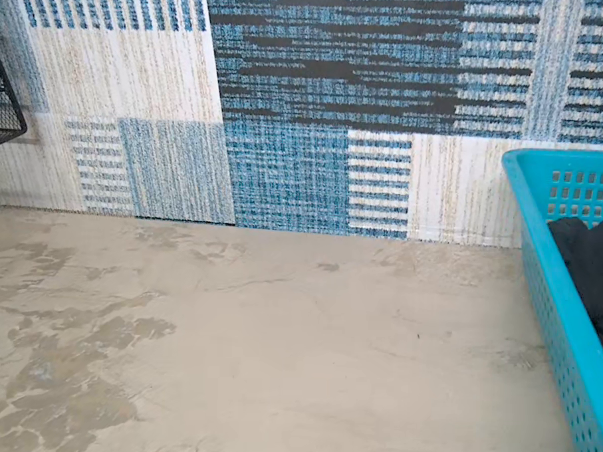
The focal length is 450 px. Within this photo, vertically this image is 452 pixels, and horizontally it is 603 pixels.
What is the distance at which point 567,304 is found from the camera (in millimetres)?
181

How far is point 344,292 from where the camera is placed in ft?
1.310

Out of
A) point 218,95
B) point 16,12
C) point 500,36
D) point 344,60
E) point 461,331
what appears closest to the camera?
point 461,331

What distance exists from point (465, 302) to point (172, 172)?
373mm

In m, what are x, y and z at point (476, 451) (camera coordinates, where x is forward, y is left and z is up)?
(0.237, -0.102, -0.124)

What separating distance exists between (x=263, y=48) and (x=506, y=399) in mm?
388

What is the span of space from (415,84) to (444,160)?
7.7 centimetres

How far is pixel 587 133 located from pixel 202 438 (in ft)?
1.373

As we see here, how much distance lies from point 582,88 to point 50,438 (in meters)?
0.491

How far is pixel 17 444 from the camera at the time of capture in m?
0.284

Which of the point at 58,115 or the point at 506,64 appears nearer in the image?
the point at 506,64

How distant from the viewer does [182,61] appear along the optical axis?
0.522 metres

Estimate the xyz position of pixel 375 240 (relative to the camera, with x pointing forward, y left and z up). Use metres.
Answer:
(0.486, -0.083, -0.016)

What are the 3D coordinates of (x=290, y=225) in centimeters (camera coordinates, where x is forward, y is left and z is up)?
(54.9, 0.9, -0.2)

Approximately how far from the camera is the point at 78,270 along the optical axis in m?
0.471

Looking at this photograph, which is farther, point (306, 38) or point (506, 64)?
point (306, 38)

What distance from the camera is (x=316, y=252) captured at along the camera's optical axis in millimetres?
471

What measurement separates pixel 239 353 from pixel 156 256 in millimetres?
187

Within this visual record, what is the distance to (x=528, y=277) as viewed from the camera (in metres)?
0.359

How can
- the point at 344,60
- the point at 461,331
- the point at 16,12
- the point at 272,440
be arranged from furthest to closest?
the point at 16,12 → the point at 344,60 → the point at 461,331 → the point at 272,440

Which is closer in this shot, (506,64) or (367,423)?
(367,423)

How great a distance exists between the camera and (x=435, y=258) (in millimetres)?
442

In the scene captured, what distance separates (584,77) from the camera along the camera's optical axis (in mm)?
395
